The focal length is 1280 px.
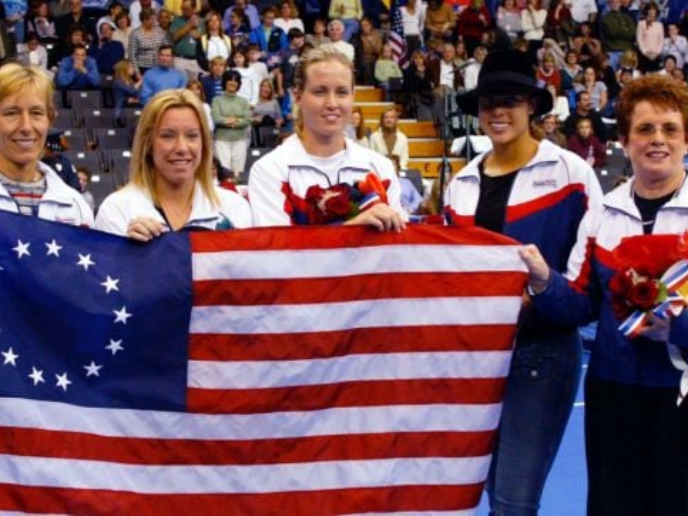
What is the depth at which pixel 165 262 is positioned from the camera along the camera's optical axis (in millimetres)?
4315

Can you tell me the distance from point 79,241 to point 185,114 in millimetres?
557

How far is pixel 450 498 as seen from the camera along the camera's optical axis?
4.45 meters

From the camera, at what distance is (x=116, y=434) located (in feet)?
14.0

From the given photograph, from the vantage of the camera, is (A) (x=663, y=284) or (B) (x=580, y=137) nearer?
(A) (x=663, y=284)

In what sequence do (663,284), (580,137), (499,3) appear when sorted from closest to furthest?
(663,284), (580,137), (499,3)

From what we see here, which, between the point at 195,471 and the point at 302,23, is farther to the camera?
the point at 302,23

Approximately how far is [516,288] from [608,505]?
781mm

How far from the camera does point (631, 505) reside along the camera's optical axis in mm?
4178

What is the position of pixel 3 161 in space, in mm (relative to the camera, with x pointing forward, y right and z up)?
(4344, -1157, 327)

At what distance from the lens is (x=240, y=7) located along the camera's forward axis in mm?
19449

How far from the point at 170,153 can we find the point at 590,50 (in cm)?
1772

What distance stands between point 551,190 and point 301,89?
96 cm

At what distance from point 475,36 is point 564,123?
286cm

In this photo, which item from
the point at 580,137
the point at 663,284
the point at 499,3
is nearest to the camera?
the point at 663,284

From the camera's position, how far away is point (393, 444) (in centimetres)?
445

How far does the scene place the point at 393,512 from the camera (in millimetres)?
4442

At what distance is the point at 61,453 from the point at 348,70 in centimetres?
165

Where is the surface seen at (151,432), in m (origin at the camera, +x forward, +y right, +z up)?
(4.30, -0.65, -0.59)

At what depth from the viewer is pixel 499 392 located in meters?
4.44

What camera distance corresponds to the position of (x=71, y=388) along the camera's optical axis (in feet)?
13.9

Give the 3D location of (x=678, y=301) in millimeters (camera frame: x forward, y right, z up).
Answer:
(3948, 1032, -134)

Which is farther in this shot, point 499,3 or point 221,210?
point 499,3
